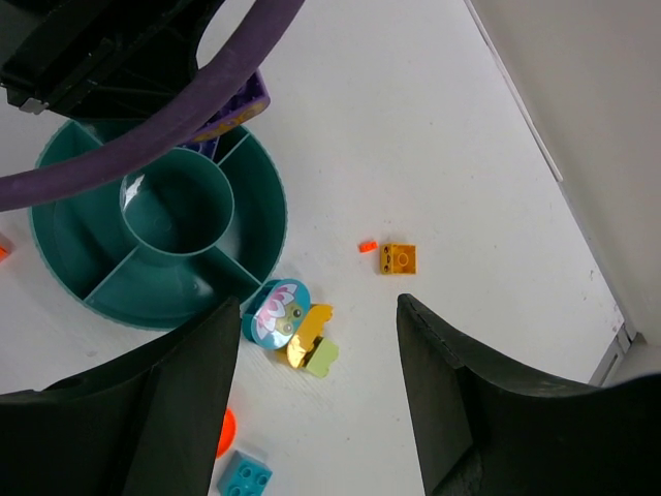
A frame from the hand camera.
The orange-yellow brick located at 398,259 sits 41.6 cm from the camera.
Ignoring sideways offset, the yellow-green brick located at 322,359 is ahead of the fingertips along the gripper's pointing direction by 7.6 cm.
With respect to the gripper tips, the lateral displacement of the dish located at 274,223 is 3.6 cm left.
